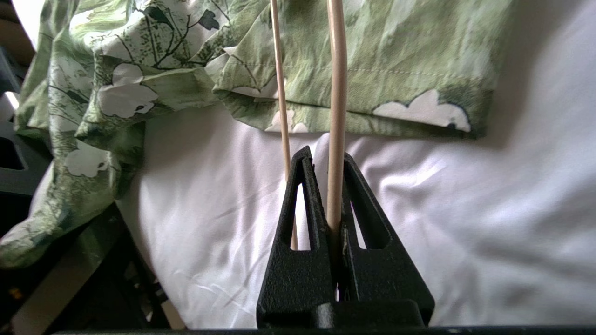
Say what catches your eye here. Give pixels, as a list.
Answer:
- hanger (336, 93)

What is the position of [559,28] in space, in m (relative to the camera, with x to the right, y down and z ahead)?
(0.115, -0.061, 0.130)

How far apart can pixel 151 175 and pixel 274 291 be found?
261mm

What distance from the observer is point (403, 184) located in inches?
6.41

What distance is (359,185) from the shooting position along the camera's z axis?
0.337ft

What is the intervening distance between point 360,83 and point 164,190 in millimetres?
206

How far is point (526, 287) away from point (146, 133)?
0.320 m

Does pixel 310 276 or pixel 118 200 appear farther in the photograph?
pixel 118 200

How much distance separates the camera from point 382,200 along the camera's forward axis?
0.554ft

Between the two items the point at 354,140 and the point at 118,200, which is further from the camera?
the point at 118,200

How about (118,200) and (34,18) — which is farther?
(34,18)

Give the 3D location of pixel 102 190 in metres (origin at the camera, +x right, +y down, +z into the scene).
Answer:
(-0.199, 0.023, 0.300)

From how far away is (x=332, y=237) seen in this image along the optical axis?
92 mm

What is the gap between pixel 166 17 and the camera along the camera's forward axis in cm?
23.9

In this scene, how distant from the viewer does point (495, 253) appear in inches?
5.53

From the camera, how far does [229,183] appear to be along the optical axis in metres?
0.235

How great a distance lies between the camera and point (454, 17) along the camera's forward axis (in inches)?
5.51

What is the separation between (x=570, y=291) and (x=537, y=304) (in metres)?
0.014
